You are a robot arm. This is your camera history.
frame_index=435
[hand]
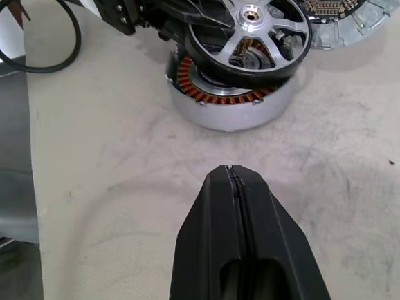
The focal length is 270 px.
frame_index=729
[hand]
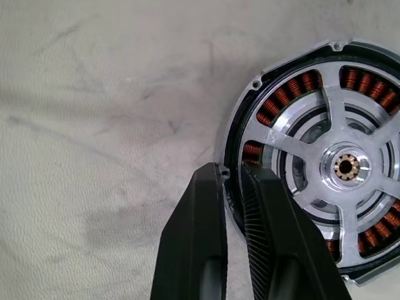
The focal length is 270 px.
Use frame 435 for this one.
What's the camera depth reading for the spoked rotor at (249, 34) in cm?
16.9 cm
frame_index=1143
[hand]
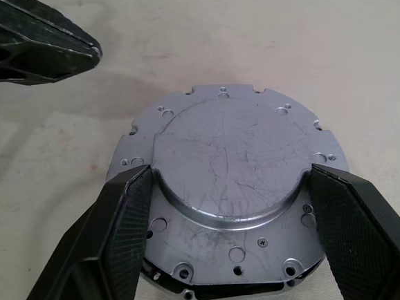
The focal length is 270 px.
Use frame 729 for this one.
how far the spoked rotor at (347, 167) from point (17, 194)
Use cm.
15.0 cm
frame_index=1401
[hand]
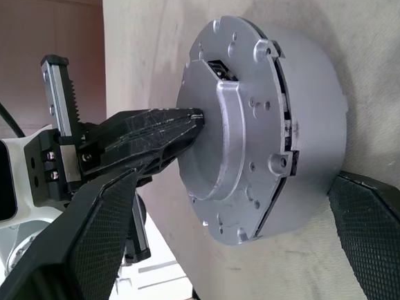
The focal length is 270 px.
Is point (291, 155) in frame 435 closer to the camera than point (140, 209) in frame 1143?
no
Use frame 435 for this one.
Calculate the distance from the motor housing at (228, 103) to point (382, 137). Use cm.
10.4 cm
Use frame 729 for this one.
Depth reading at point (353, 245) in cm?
12.0 cm
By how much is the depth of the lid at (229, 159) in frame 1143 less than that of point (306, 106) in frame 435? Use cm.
10.2 cm
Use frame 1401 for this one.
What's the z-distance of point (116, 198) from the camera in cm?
7.9 cm
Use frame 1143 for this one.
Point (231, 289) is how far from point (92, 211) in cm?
4.5 cm
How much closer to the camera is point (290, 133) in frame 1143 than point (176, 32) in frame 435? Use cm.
8.2 cm
